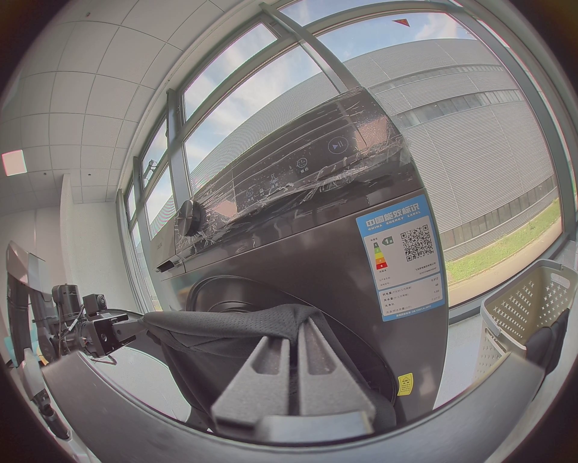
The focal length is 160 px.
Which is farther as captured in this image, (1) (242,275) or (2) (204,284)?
(2) (204,284)

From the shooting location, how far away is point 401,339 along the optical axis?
125mm

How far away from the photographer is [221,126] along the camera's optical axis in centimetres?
114.6

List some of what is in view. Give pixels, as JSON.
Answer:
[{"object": "white perforated laundry basket", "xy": [523, 301]}, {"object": "small yellow sticker", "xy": [406, 384]}]

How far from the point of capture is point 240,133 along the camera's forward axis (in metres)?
1.046

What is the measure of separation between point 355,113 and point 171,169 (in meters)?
1.721

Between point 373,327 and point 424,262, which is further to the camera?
point 373,327

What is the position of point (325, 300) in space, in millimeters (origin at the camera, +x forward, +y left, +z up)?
(158, -39, -75)

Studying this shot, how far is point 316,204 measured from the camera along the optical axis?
0.148 m

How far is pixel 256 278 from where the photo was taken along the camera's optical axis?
195 mm

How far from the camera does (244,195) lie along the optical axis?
0.178 meters

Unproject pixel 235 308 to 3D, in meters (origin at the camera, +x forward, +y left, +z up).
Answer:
(0.231, 0.088, -0.126)

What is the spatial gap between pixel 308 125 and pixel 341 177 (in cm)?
6.8

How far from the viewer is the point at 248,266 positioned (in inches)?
7.77

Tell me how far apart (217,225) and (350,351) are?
24.0 centimetres

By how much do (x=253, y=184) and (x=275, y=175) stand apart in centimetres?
3.1

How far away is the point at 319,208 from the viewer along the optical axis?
0.148 meters
